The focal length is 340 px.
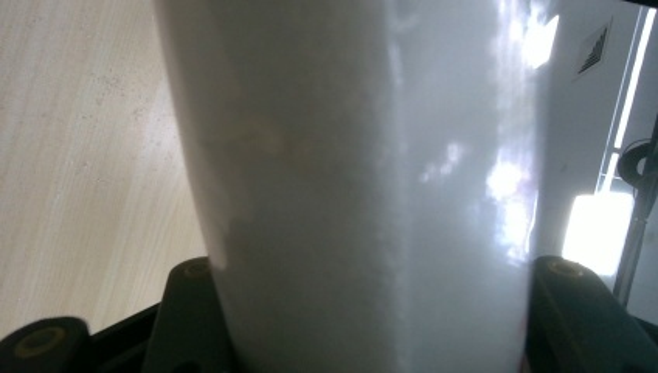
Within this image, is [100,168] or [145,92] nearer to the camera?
[100,168]

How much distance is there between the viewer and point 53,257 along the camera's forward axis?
0.176 metres

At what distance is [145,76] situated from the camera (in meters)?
0.209

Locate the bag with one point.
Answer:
(365, 170)

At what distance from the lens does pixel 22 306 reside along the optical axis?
0.166 m

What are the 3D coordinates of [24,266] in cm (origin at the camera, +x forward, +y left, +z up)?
(16.2, 14.7, -3.9)

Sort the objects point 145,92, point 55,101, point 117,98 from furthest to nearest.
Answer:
point 145,92 → point 117,98 → point 55,101

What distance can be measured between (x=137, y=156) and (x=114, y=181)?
0.023m

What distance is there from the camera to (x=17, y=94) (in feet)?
0.458

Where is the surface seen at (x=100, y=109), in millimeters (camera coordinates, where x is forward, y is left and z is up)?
(182, 124, 42)

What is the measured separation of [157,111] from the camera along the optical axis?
9.05 inches

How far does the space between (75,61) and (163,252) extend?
171 millimetres

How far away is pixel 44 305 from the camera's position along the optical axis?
179mm

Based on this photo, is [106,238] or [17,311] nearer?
[17,311]

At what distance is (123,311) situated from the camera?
0.249 meters

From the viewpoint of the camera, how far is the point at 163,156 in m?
0.251

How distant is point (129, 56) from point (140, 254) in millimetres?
141
